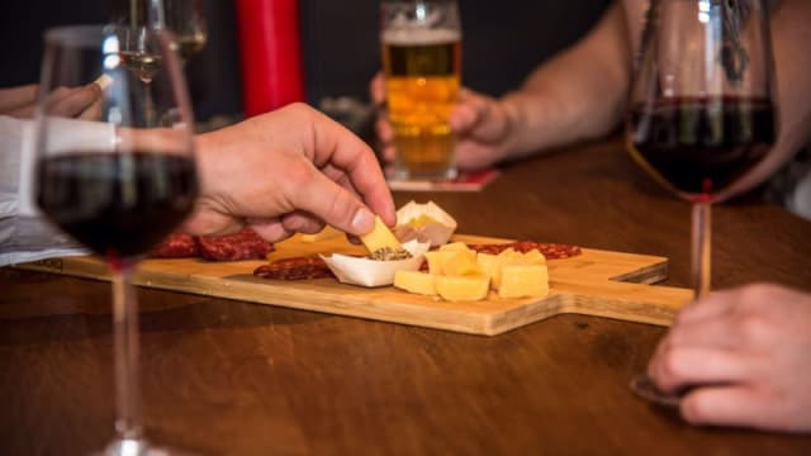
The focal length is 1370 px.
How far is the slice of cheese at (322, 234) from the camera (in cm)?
187.6
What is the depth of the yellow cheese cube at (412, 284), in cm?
150.3
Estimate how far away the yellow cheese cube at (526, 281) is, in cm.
147.9
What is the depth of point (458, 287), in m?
1.46
